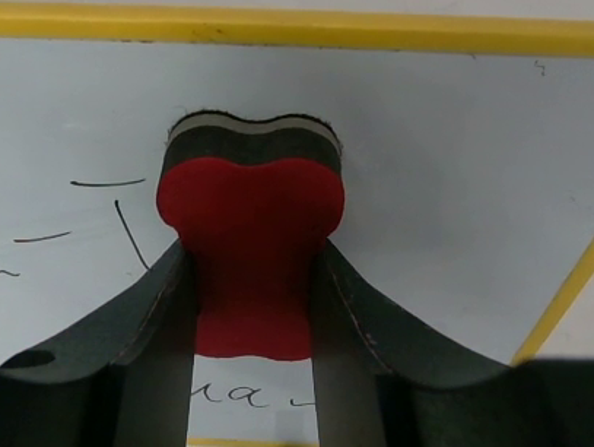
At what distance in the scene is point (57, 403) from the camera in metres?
0.046

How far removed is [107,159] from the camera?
12.9 cm

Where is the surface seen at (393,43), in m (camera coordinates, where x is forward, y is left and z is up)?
(0.108, -0.018, 0.034)

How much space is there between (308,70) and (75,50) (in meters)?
0.046

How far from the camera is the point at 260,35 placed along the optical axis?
0.350 ft

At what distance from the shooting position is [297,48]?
109mm

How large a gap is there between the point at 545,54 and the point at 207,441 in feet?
0.684

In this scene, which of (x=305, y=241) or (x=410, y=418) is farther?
(x=305, y=241)

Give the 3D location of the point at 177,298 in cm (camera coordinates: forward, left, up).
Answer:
(10.7, 2.3, -1.4)

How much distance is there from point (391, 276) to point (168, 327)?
0.078 metres

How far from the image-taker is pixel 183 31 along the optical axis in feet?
0.345

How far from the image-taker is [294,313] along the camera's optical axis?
14.3 cm

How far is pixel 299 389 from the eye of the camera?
0.211 metres

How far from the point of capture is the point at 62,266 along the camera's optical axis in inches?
6.14

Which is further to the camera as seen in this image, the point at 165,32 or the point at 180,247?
the point at 180,247

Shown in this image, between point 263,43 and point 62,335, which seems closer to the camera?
point 62,335

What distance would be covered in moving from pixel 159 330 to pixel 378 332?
3.4cm

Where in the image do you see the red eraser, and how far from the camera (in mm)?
(248, 246), 127 mm
